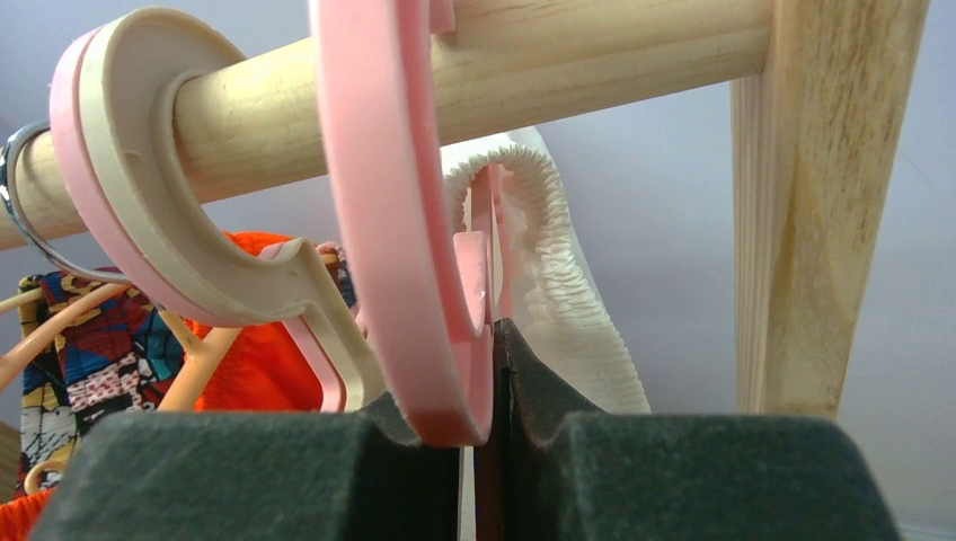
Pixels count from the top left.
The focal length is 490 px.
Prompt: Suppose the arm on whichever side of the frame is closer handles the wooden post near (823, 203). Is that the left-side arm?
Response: no

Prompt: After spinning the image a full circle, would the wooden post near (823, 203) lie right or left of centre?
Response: right

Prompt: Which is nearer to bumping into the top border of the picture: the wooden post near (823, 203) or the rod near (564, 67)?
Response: the rod

